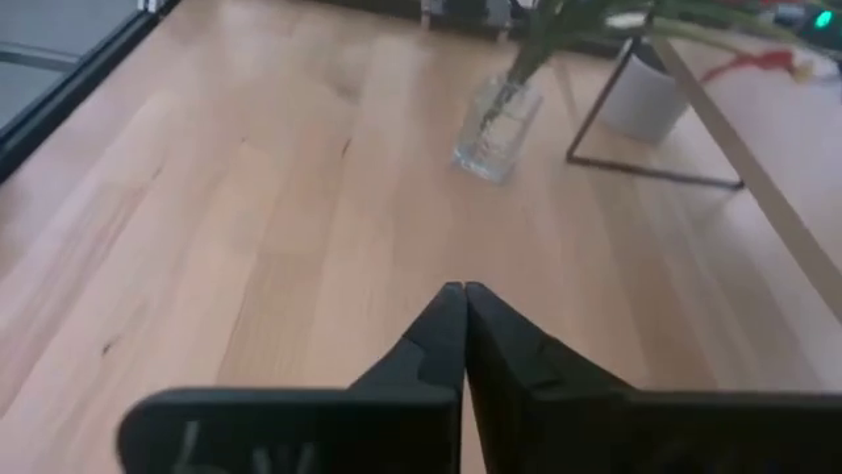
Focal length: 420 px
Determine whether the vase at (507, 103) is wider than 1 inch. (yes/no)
Yes.
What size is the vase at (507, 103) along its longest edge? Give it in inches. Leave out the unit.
3.4
